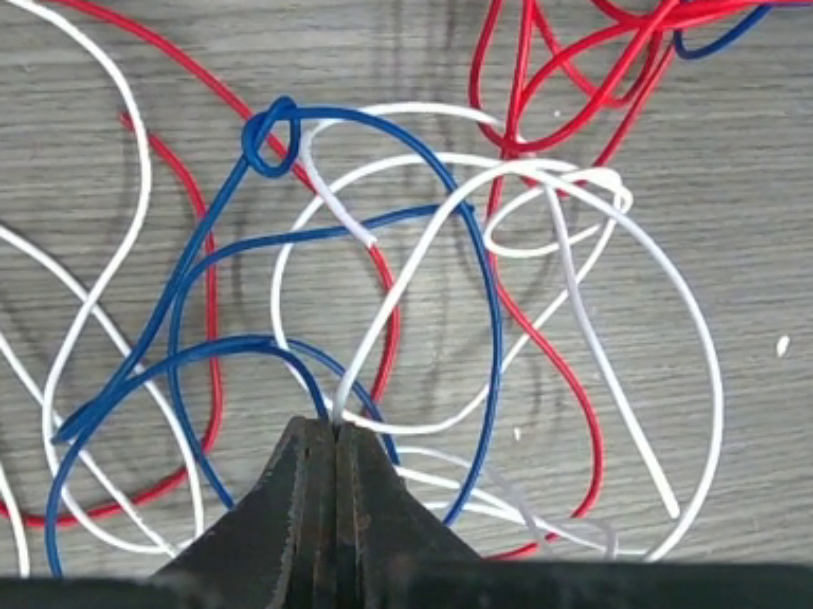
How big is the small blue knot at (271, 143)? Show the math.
Actual size ~ 1.4 cm
Opposite edges: (271, 106), (271, 176)
Size in the image = 176 - 106 = 70 px
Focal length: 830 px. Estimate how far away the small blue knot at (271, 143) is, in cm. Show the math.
Distance from the camera = focal length * actual size / size in the image = 830 * 1.4 / 70 = 16.6 cm
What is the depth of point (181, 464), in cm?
18.7
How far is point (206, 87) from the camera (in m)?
0.166
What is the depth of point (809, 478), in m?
0.242
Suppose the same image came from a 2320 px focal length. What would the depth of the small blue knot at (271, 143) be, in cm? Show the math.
Distance from the camera = focal length * actual size / size in the image = 2320 * 1.4 / 70 = 46.4 cm
